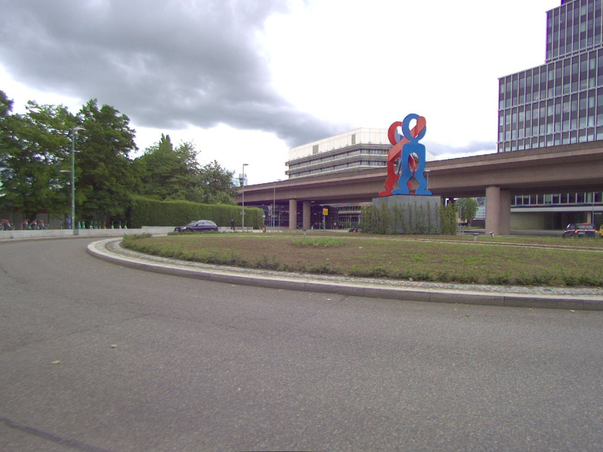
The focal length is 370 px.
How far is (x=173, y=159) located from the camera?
199 feet

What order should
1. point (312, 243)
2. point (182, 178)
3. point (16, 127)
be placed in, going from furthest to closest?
point (182, 178) > point (16, 127) > point (312, 243)

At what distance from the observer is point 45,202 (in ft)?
119

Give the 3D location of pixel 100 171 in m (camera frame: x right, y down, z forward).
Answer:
(-22.78, -5.88, 40.92)

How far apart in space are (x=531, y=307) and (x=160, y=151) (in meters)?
64.5

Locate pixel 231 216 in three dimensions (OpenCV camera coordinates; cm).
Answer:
(-1215, -164, 6404)

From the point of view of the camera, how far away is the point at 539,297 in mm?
6758

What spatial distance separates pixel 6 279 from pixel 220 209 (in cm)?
5301

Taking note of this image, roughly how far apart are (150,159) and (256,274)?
60466mm

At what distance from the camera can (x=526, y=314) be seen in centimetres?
622

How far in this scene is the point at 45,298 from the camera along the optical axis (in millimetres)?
6771

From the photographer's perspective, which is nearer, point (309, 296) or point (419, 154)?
point (309, 296)

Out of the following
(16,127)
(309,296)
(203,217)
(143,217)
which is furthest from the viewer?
(203,217)

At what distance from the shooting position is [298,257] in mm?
11433

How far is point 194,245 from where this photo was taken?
14.6m

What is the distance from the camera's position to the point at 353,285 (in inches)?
296

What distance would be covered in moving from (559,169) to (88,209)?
62.3 metres

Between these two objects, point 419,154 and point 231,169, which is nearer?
point 419,154

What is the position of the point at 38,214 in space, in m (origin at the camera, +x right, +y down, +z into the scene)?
(-30.78, -1.29, 41.87)

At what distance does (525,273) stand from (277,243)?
26.9ft

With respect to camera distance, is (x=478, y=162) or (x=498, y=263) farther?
(x=478, y=162)

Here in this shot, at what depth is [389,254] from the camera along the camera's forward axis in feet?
37.9

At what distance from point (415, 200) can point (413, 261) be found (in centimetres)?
1379
